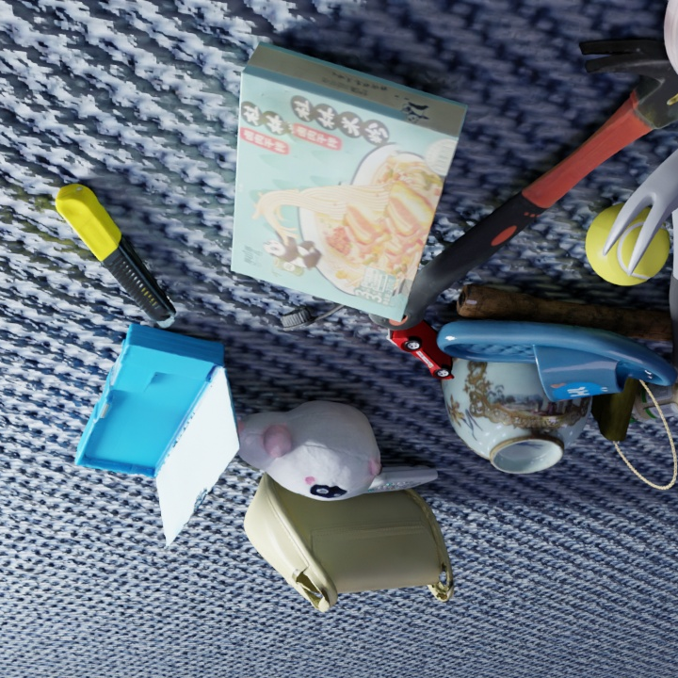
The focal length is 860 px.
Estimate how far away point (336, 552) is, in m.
0.96
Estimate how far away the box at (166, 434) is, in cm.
85.2
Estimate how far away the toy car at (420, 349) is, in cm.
80.3
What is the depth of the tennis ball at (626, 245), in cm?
68.4
